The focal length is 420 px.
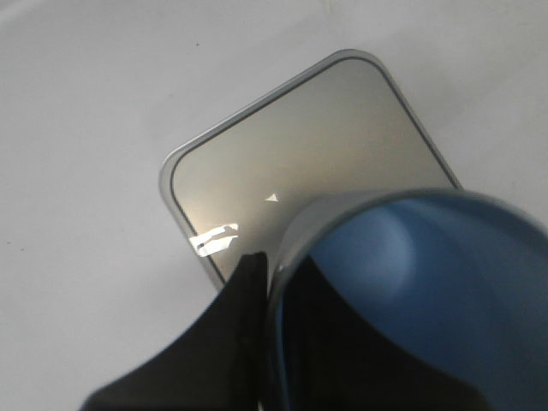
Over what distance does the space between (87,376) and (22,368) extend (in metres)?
0.038

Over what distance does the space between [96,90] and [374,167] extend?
0.577ft

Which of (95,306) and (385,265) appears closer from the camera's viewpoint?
(385,265)

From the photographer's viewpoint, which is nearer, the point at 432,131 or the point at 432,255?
the point at 432,255

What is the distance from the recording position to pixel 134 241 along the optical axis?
257mm

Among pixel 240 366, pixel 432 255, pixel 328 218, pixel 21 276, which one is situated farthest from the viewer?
pixel 21 276

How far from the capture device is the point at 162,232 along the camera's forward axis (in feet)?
0.846

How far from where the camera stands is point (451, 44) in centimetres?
27.3

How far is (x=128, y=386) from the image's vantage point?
0.059 metres

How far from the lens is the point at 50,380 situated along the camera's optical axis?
0.248 metres

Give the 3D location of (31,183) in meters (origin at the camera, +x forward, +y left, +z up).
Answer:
(0.257, 0.148, 0.002)

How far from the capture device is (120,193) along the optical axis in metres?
0.258

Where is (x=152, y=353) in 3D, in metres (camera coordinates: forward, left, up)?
(0.252, 0.073, -0.099)

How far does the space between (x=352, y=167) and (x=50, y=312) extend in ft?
0.644

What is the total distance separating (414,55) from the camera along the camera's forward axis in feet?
0.890

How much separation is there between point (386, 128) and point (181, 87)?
0.128 m

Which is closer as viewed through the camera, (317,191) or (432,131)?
(317,191)

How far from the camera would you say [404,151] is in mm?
229

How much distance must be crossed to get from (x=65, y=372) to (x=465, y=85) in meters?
0.301

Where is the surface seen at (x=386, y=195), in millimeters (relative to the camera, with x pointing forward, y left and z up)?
(197, -53, -4)

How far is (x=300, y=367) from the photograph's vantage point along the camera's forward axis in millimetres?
77

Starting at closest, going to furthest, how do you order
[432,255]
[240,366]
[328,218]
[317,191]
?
1. [240,366]
2. [432,255]
3. [328,218]
4. [317,191]

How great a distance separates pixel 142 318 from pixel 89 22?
18.6cm
